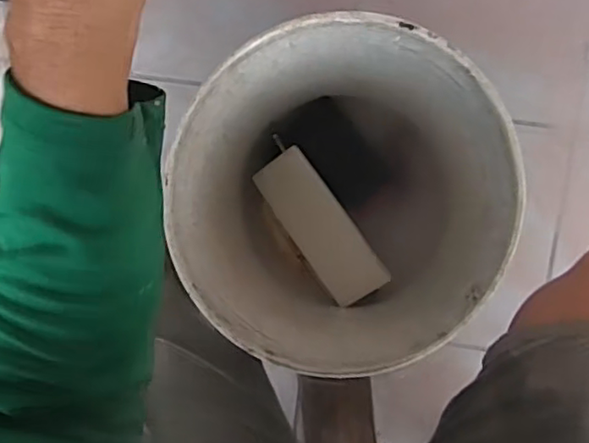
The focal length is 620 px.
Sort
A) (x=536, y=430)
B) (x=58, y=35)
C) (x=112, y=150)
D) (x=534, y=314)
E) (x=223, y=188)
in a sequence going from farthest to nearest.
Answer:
(x=223, y=188) > (x=534, y=314) > (x=536, y=430) > (x=112, y=150) > (x=58, y=35)

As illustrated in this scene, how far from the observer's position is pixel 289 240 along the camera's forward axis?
30.88 inches

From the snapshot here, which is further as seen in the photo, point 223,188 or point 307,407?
point 307,407

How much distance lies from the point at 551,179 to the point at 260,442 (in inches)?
20.33

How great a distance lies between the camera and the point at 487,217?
1.940ft

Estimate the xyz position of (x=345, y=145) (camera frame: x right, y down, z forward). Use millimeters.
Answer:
(63, -94, 769)

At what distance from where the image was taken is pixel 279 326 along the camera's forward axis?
24.60 inches

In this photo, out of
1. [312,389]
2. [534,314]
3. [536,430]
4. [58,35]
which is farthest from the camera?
[312,389]

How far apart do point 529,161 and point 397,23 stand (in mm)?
394

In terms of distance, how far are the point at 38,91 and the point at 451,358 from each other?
70.1 cm

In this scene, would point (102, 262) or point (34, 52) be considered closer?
point (34, 52)

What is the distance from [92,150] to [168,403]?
0.37 m

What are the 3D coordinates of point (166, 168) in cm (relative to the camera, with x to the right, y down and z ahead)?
(-11.1, -4.6, 53.6)

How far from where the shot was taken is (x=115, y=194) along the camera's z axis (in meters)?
0.27

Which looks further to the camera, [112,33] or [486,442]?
[486,442]

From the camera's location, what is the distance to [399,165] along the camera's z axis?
29.08 inches

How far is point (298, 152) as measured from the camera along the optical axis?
0.74m

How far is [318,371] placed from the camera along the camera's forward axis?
20.50 inches

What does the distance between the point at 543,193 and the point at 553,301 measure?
0.28 m

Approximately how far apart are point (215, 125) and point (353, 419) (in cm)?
46.9

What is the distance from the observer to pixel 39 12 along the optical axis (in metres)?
0.22

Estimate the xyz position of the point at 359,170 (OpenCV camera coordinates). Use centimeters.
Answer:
(8.0, -6.3, 76.6)

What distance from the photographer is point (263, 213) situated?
798mm
